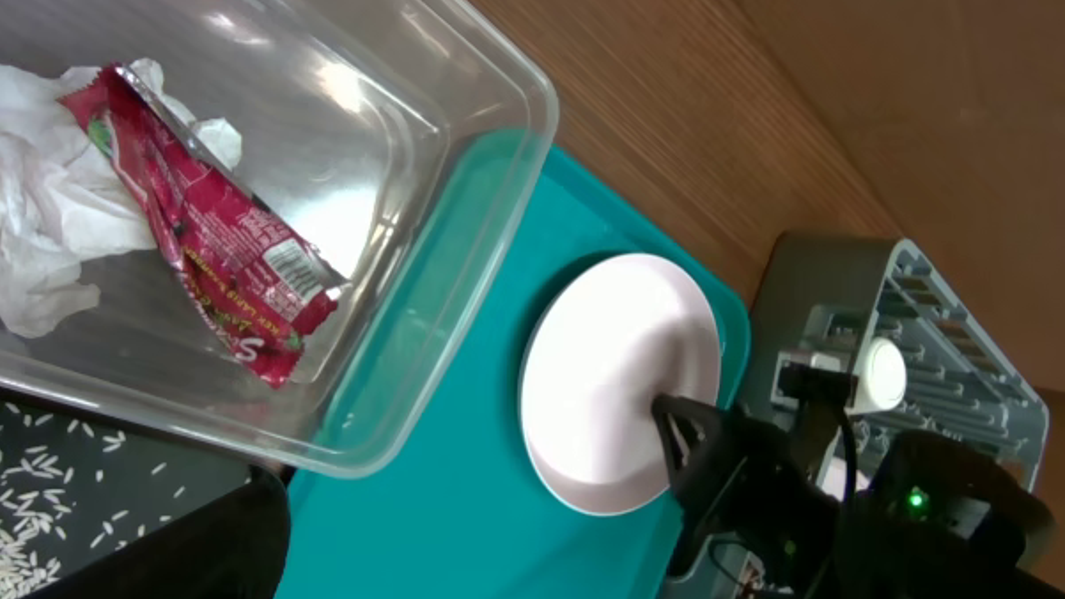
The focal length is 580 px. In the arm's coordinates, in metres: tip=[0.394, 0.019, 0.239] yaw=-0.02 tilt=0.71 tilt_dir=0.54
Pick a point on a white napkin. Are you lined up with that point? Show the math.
White napkin: pixel (69, 215)
Where the gripper would land if lowered straight down: (292, 338)
Offset right in the image ≈ -0.077 m
Offset up in the image ≈ 0.054 m
Image right, in the arm's axes = (cos(yaw), sin(yaw)) = (cos(-0.02), sin(-0.02)) = (1.000, -0.020)
Image up, in the arm's axes = (-sin(yaw), cos(yaw)) = (0.020, 1.000)
Move = offset right * image right + offset up * image up = -0.077 * (1.000, -0.020) + 0.054 * (0.020, 1.000) = (-0.076, 0.056) m
New position = tip + move = (0.394, 0.019) + (-0.076, 0.056) = (0.318, 0.075) m
Distance to move = sqrt((-0.076)^2 + 0.056^2) = 0.094 m
Lined up (within 0.02 m)? 0.094 >= 0.02, so no
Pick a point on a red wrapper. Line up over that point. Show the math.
Red wrapper: pixel (250, 268)
Where the gripper would land if lowered straight down: (292, 338)
Offset right in the image ≈ -0.017 m
Offset up in the image ≈ 0.033 m
Image right, in the arm's axes = (cos(yaw), sin(yaw)) = (cos(-0.02), sin(-0.02)) = (1.000, -0.020)
Image up, in the arm's axes = (-sin(yaw), cos(yaw)) = (0.020, 1.000)
Move = offset right * image right + offset up * image up = -0.017 * (1.000, -0.020) + 0.033 * (0.020, 1.000) = (-0.016, 0.033) m
New position = tip + move = (0.394, 0.019) + (-0.016, 0.033) = (0.378, 0.052) m
Distance to move = sqrt((-0.016)^2 + 0.033^2) = 0.037 m
Already lined up (within 0.02 m)? 0.037 >= 0.02, so no
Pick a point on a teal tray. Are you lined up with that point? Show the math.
Teal tray: pixel (440, 543)
Where the gripper would land if lowered straight down: (292, 338)
Offset right in the image ≈ 0.084 m
Offset up in the image ≈ -0.139 m
Image right, in the arm's axes = (cos(yaw), sin(yaw)) = (cos(-0.02), sin(-0.02)) = (1.000, -0.020)
Image up, in the arm's axes = (-sin(yaw), cos(yaw)) = (0.020, 1.000)
Move = offset right * image right + offset up * image up = 0.084 * (1.000, -0.020) + (-0.139) * (0.020, 1.000) = (0.081, -0.141) m
New position = tip + move = (0.394, 0.019) + (0.081, -0.141) = (0.475, -0.122) m
Distance to move = sqrt(0.081^2 + (-0.141)^2) = 0.163 m
Lined up (within 0.02 m)? 0.163 >= 0.02, so no
